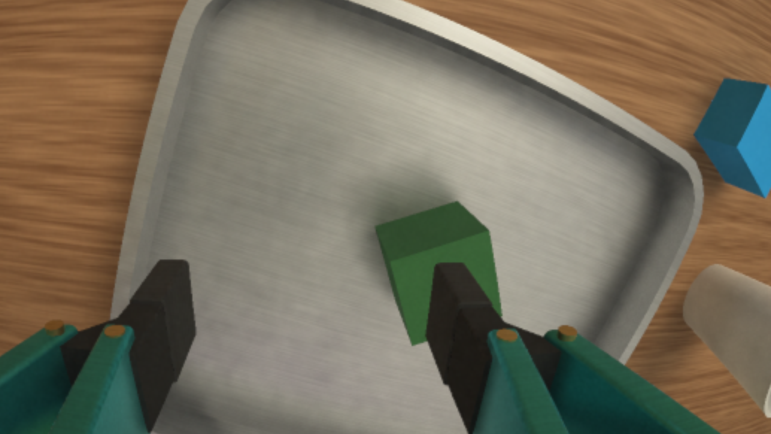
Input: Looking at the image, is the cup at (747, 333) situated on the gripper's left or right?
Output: right
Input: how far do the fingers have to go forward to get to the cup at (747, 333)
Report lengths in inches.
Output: 1.2in
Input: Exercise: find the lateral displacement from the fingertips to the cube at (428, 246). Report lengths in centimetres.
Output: right: 4.6cm
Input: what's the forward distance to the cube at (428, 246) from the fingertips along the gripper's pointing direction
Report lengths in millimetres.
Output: 48mm
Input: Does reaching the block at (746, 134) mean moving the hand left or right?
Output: right
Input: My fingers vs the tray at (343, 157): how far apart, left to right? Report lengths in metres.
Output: right: 0.014m
